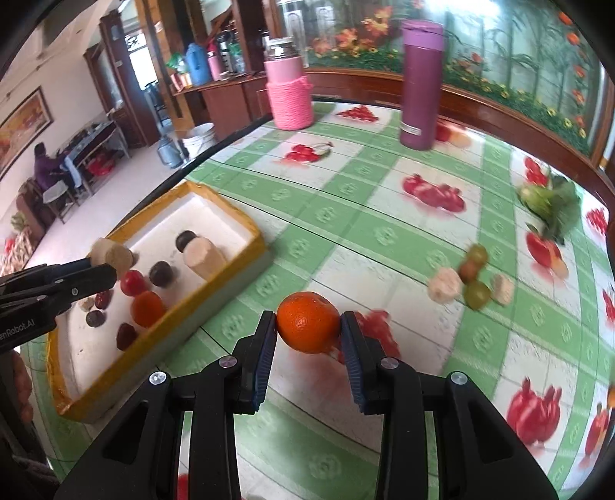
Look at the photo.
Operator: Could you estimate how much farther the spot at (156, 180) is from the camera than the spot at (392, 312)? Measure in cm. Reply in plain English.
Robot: The gap is 174.3 cm.
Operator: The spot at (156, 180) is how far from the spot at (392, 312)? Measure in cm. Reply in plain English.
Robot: ~246.7 cm
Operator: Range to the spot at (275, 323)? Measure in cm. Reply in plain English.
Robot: 11.6 cm or so.
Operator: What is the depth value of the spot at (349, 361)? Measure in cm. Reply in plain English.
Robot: 9.3 cm from the camera.
